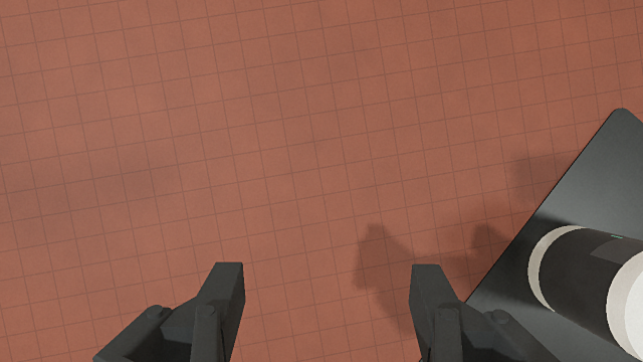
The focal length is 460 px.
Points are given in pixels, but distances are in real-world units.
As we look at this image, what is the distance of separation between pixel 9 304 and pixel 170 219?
12.8 cm

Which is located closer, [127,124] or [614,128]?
[127,124]

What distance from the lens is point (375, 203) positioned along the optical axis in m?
0.344

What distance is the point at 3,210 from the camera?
32.4 centimetres

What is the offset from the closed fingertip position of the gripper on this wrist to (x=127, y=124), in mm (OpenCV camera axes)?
(-142, -77, 165)

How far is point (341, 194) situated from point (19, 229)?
23.2cm

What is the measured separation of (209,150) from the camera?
333 mm

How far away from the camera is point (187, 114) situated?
0.330m

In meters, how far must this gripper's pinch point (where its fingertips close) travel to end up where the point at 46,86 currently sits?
0.273

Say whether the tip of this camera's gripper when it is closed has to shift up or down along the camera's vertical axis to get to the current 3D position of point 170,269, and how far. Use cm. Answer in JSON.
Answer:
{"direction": "down", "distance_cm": 2.9}

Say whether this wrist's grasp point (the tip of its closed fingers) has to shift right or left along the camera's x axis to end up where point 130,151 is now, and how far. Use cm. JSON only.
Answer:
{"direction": "left", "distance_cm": 14.0}

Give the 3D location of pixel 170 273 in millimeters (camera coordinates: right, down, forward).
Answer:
(-111, 67, 335)

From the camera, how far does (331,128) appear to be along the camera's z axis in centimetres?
33.9

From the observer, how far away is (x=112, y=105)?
0.326 m

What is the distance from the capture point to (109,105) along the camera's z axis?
12.83 inches

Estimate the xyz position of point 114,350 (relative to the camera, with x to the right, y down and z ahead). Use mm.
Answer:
(-54, 44, 119)

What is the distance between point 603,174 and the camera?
0.354m

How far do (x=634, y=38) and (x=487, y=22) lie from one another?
0.386 feet

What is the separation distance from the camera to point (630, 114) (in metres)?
0.354

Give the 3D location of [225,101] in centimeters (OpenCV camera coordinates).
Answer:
(-7.0, -5.8, 33.2)

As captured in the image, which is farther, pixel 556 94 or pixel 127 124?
pixel 556 94

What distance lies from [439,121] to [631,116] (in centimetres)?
15.2

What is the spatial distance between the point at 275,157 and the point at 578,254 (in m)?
0.218

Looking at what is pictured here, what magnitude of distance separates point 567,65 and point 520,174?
0.090 metres

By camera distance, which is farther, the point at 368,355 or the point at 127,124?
the point at 368,355
